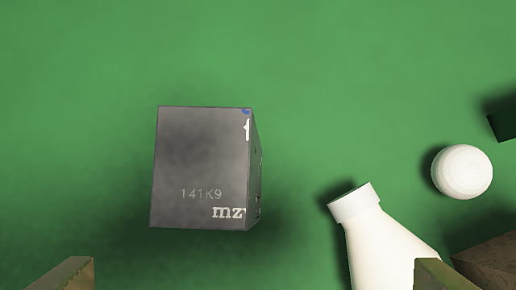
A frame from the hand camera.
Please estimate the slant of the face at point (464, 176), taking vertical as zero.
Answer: About 67°
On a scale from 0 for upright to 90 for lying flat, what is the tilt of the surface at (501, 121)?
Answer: About 0°
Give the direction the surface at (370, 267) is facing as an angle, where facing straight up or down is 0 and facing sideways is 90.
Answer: About 41°
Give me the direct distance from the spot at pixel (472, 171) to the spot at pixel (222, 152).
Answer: About 16.8 cm
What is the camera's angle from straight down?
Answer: About 9°
